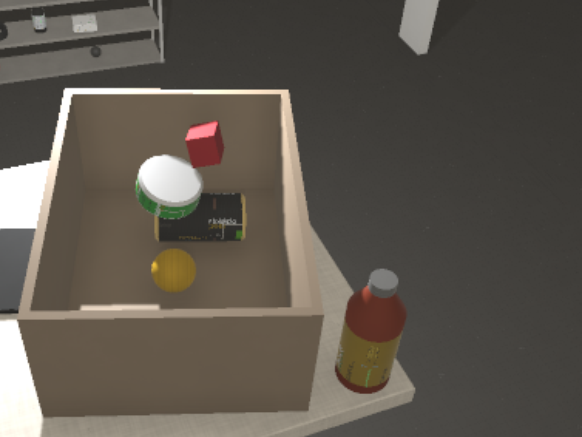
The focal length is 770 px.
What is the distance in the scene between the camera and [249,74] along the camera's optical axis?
2.835 m

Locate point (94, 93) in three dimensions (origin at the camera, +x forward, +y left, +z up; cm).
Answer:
(102.2, 26.1, 16.6)

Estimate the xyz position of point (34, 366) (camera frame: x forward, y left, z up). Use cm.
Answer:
(78.4, 26.6, -15.3)

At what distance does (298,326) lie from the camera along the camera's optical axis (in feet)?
2.551

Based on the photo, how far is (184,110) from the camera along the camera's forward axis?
1.054m

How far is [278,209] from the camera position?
1094 millimetres

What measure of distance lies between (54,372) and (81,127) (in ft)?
1.282

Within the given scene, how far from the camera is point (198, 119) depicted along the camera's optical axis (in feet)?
3.499

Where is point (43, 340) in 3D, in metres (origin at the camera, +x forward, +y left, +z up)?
(0.757, 0.247, -0.122)

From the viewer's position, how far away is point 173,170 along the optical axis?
100.5 cm

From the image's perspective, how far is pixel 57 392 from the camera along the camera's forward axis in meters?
0.819

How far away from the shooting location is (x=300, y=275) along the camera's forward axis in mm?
865

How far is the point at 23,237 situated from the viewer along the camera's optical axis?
3.417 feet

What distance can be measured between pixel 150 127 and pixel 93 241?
17.6 centimetres
